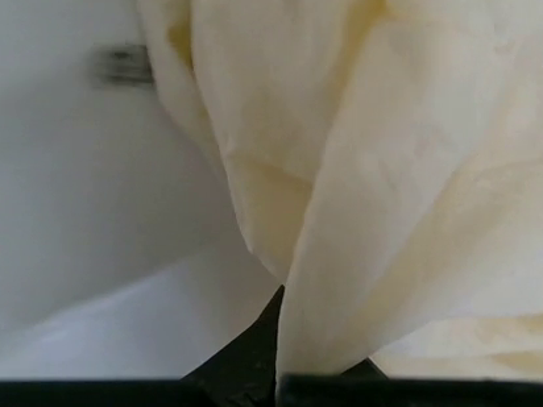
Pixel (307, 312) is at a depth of 11.6 cm.
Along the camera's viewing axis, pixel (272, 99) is 14.7 cm out.
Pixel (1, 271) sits 13.4 cm from the camera.
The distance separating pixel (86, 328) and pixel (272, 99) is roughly 8.3 cm.
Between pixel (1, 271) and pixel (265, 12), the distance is 9.5 cm.
